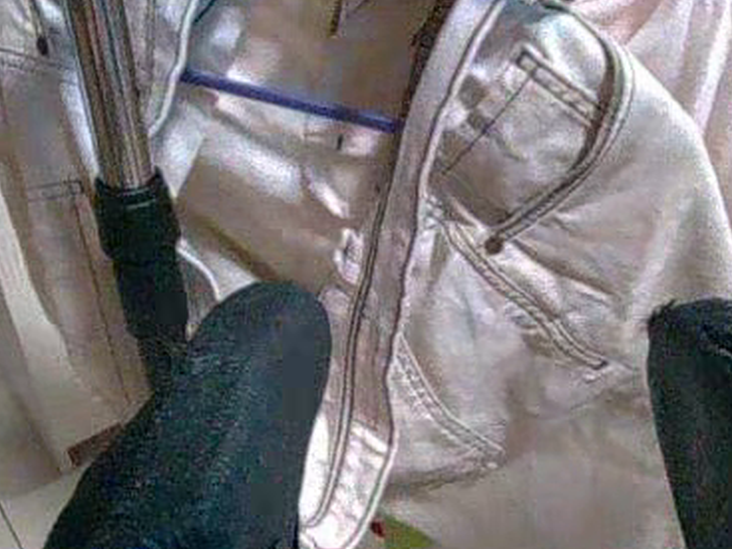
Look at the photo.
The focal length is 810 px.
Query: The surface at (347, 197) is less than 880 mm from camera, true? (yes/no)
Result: yes
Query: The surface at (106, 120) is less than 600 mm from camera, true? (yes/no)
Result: yes
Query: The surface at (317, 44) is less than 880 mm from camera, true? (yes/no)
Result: yes
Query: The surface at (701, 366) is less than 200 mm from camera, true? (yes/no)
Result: yes
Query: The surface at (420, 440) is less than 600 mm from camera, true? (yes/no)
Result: yes
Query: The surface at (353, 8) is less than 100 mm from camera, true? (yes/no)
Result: no
